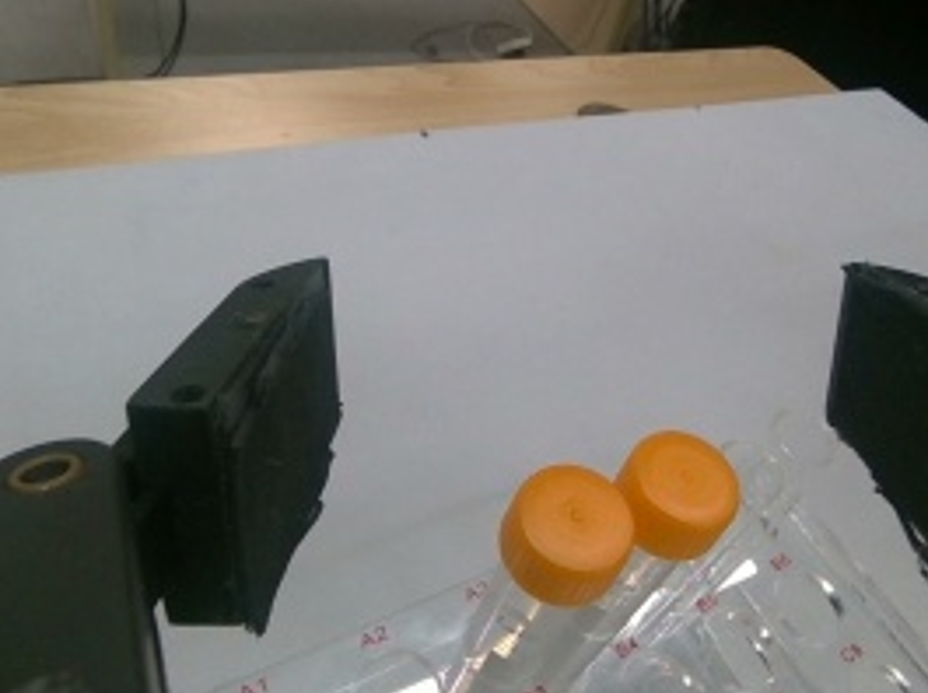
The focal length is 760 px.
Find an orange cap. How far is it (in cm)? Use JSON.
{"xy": [565, 533], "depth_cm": 12.1}
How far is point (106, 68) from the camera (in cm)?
151.2
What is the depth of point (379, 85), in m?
0.48
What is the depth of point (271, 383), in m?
0.08
